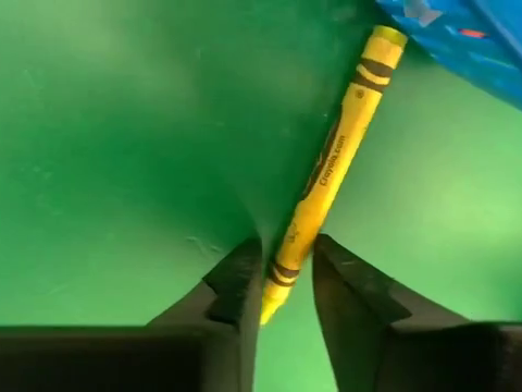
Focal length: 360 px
Give an estimate of the overall length of the yellow crayon at (x=384, y=48). Use centimeters. Round it. Approximately 9 cm.
depth of the yellow crayon at (x=384, y=48)
Use centimeters. Round it. It's 9 cm away.
